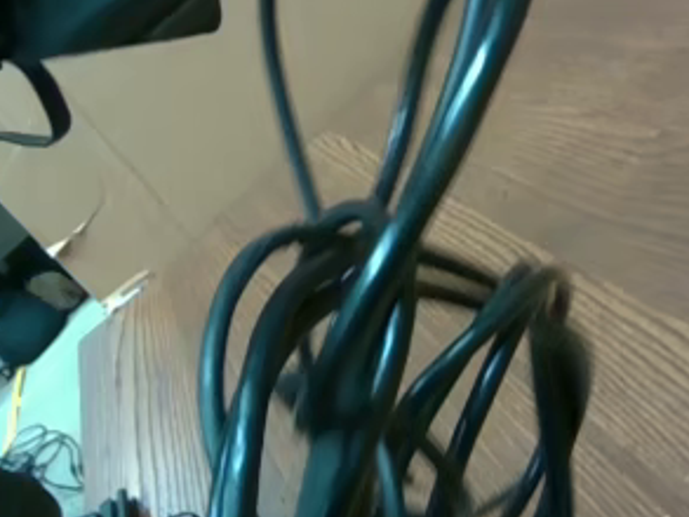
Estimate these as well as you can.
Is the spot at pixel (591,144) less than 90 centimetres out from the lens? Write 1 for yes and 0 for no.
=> 1
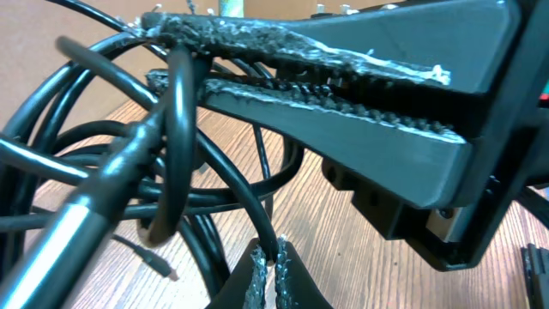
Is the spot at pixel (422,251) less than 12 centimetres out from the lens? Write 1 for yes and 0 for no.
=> 1
